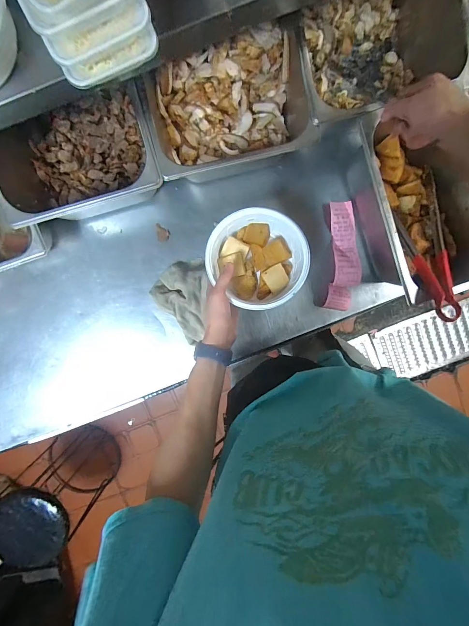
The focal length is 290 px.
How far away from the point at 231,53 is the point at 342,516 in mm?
671

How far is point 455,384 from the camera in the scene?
60.07 inches

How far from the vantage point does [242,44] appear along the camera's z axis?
1.637 feet

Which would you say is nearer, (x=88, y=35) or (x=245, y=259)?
(x=88, y=35)

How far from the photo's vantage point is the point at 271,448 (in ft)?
1.148

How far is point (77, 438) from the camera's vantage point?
1504 mm

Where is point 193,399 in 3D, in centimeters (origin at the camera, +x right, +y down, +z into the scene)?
(-6.1, 12.9, 43.7)

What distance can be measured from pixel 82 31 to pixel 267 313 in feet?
1.652

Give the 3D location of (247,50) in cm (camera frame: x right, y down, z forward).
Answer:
(2.3, -45.0, 50.3)

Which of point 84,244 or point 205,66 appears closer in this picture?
point 205,66

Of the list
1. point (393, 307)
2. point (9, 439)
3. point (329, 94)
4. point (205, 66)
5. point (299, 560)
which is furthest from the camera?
point (393, 307)

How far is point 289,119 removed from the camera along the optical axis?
0.554 m

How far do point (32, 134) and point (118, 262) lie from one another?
290 millimetres

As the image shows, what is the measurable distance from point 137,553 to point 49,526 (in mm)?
1058

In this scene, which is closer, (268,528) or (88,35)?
(268,528)

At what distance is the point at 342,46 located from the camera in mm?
563

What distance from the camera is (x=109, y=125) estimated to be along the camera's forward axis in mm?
577

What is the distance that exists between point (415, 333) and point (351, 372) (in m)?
1.314

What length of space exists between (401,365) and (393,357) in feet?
0.219

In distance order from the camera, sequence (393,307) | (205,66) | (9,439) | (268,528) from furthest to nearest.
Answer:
(393,307) → (9,439) → (205,66) → (268,528)

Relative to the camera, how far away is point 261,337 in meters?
0.649

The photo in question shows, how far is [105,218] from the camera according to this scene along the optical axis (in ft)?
2.043

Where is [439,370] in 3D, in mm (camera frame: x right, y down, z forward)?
(1071, 301, 1534)
